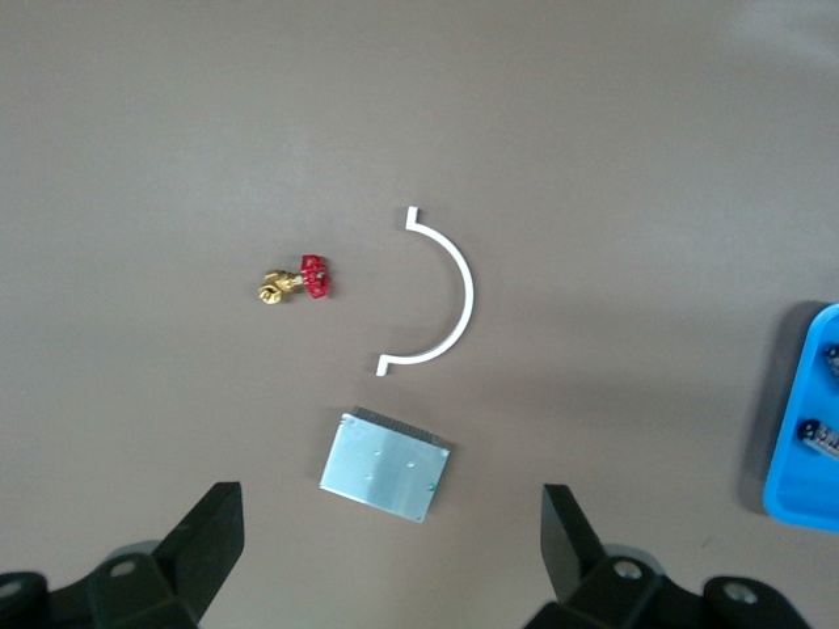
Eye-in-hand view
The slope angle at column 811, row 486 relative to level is 3 degrees.
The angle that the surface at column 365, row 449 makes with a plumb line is 89 degrees.
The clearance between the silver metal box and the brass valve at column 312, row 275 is 138mm.
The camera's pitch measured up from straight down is 8 degrees.
